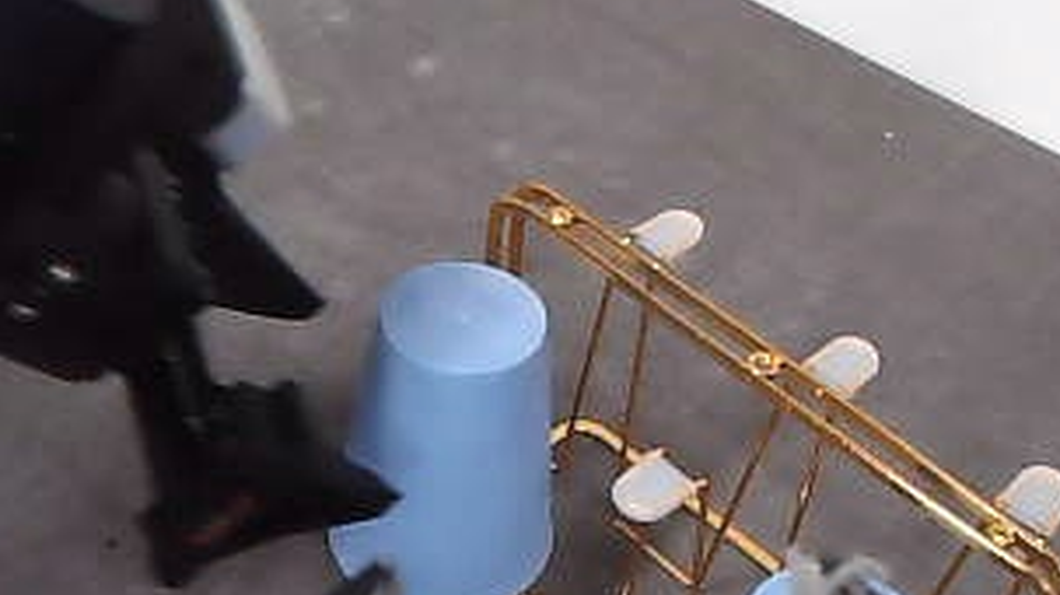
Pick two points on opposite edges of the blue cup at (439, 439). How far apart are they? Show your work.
Actual span ~ 6.6 cm
Edge pixels: (351, 439), (547, 439)
Apparent span = 547 - 351 = 196 px
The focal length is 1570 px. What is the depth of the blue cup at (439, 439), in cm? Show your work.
Distance from the camera = focal length * actual span / apparent span = 1570 * 6.6 / 196 = 52.9 cm
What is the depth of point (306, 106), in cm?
80.8
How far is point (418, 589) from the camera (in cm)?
55.6
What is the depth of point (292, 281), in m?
0.53
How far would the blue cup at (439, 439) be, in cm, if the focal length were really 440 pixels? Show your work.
Distance from the camera = focal length * actual span / apparent span = 440 * 6.6 / 196 = 14.8 cm
